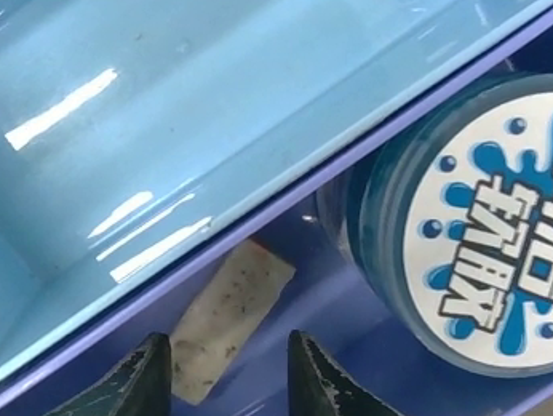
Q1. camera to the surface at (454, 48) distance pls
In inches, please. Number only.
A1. 5.2

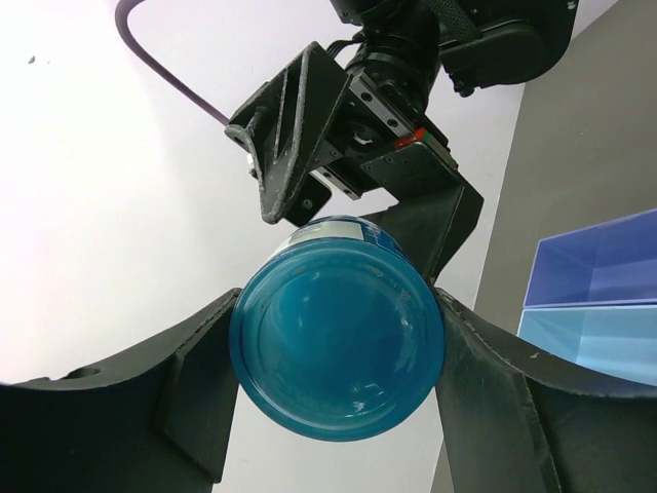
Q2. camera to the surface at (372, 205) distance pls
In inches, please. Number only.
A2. 24.1

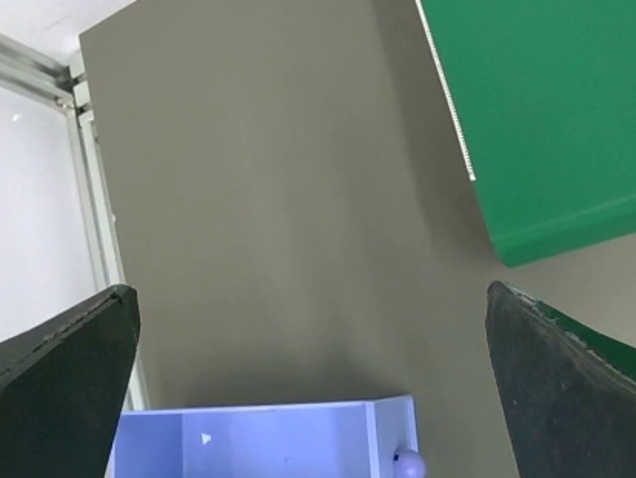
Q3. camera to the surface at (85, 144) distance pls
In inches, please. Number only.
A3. 20.4

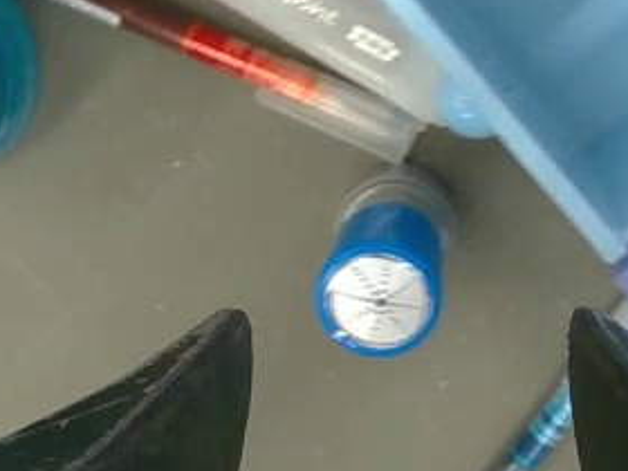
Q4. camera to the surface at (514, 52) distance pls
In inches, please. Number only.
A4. 9.0

